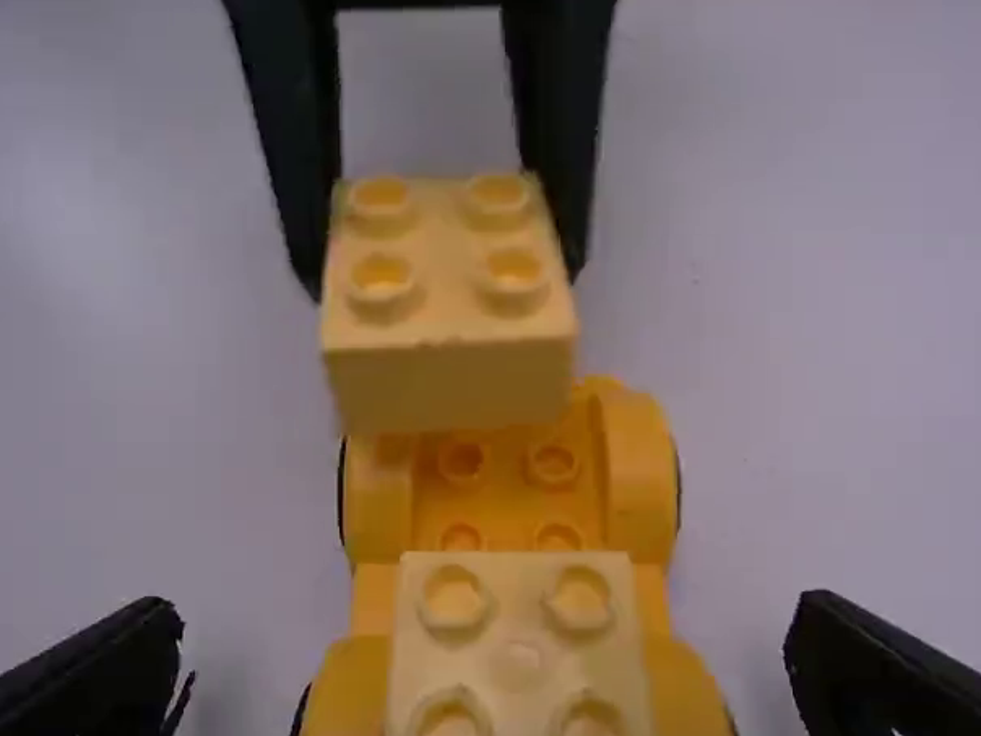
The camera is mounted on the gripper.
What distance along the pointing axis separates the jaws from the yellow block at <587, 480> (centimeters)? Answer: 2.7 centimetres
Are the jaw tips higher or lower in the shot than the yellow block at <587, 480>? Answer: lower
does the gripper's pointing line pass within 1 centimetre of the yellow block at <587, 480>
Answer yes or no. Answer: no
